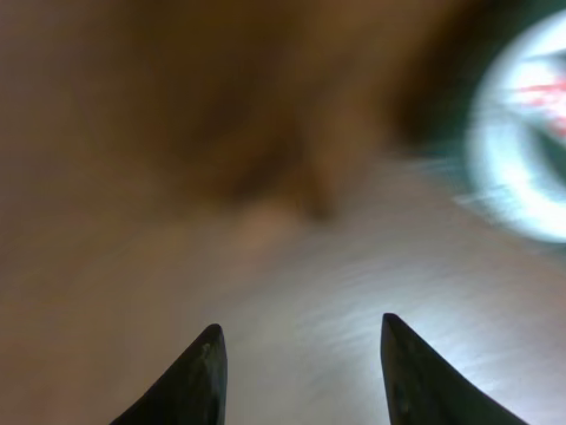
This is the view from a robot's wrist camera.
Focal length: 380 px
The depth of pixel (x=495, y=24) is 10.6 cm.
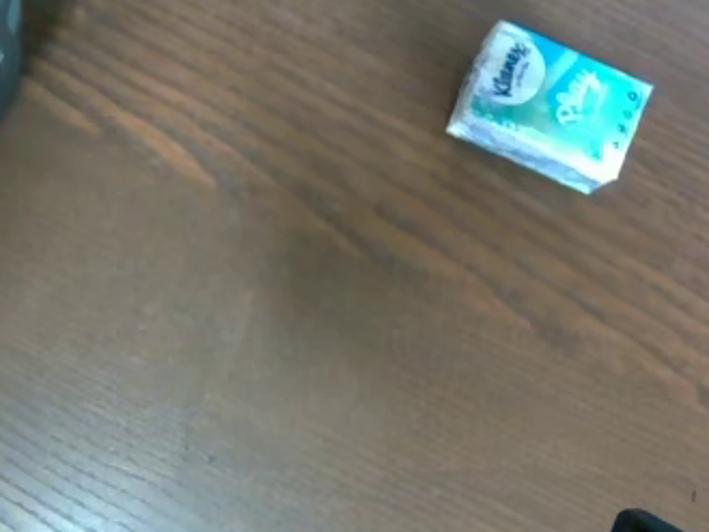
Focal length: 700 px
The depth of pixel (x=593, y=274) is 34.6 cm.
